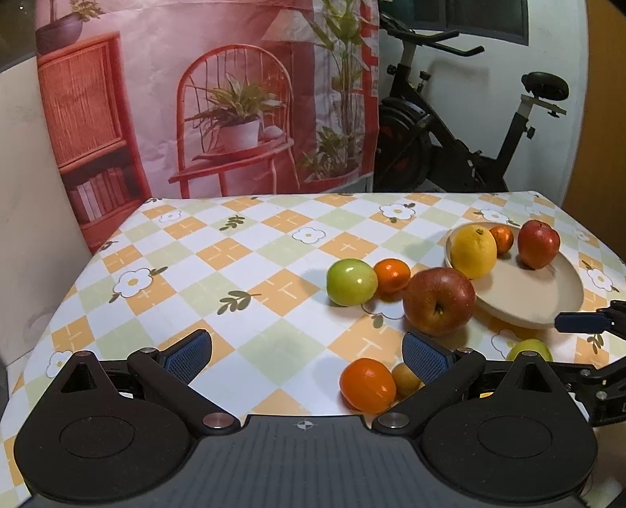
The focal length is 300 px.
Please compare the orange @ (368, 384) and the printed backdrop @ (216, 93) and say which is nearer to the camera.
=> The orange
Depth of point (335, 111) from the viewer in cm?
=> 106.8 cm
Let me know the depth of the checked flower cloth @ (200, 280). [cm]
=> 32.4 cm
